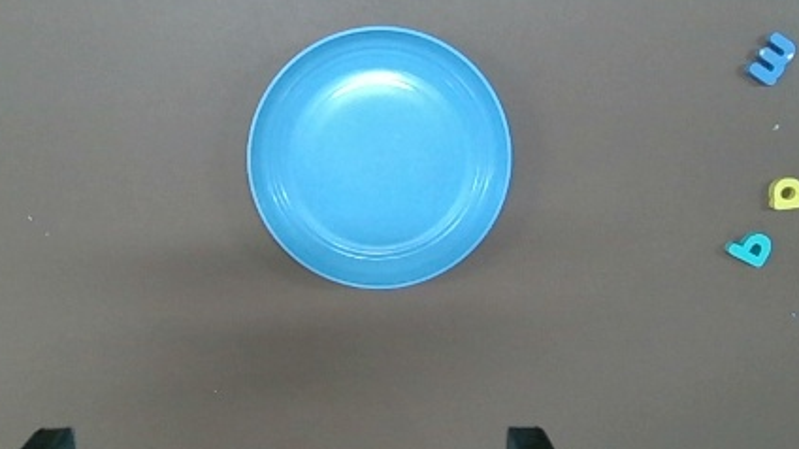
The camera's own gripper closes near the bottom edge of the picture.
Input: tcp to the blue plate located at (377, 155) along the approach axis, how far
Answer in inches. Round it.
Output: ~16 inches
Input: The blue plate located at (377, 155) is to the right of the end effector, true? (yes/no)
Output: Yes
